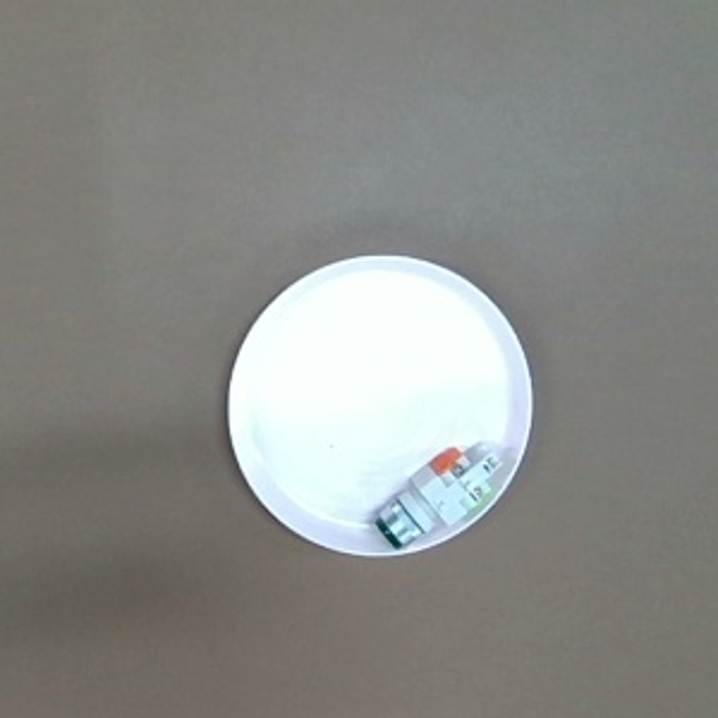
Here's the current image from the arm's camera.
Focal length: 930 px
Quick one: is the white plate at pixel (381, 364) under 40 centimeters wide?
Yes

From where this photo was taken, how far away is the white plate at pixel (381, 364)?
Approx. 57.4 centimeters

